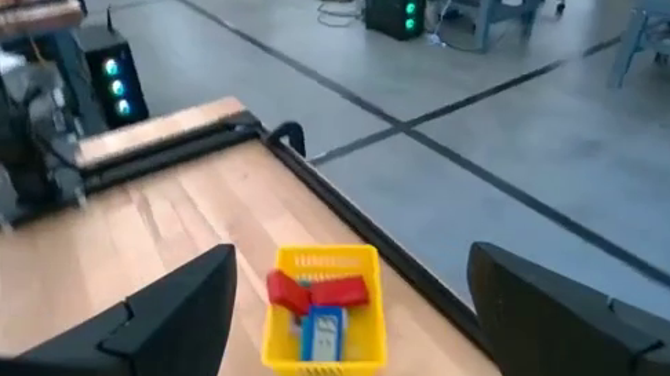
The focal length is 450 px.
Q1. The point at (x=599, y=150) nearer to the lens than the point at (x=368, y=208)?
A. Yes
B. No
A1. B.

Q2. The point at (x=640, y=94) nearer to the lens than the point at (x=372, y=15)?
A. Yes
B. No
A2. A.

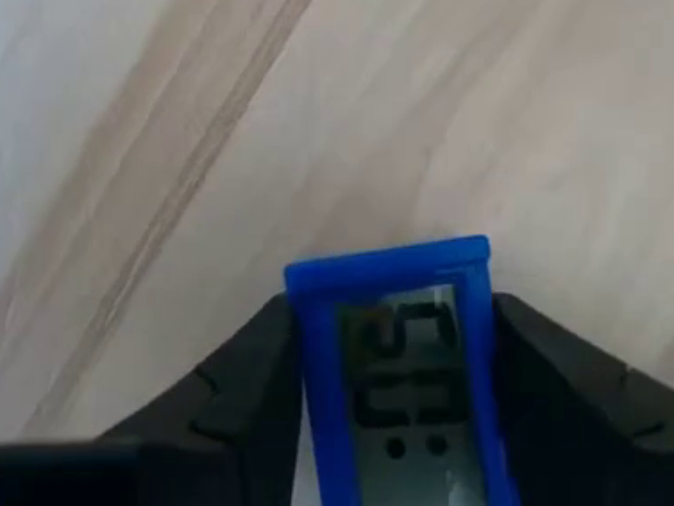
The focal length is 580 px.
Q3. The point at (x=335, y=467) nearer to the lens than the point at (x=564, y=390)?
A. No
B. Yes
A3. A.

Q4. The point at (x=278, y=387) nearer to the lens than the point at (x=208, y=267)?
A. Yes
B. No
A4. A.

